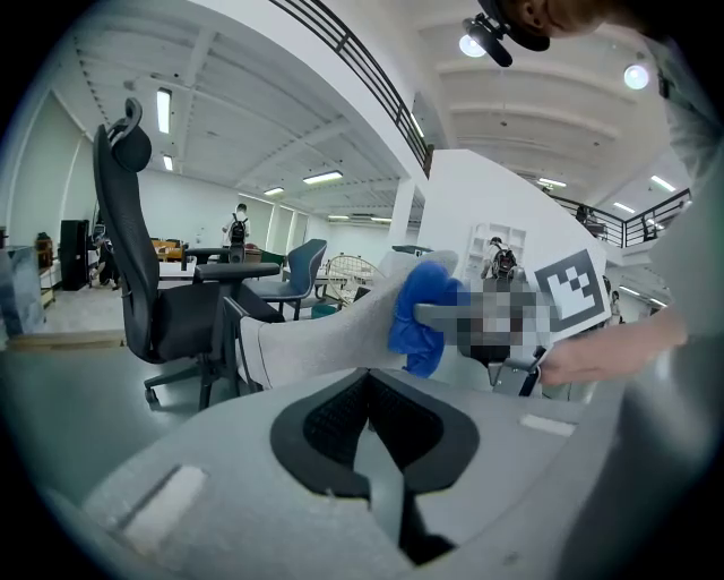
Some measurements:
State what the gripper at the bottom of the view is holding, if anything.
The gripper doesn't appear to be holding anything.
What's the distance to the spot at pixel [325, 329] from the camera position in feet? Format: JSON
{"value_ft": 0.7}
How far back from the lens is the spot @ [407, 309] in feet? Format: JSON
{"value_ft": 0.7}
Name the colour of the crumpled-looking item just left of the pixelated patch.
It is bright blue.
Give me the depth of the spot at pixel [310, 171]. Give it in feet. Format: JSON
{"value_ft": 11.7}
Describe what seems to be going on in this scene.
A person seems to be handling a device with a black-and-white square marker on it, in a large room with office chairs.
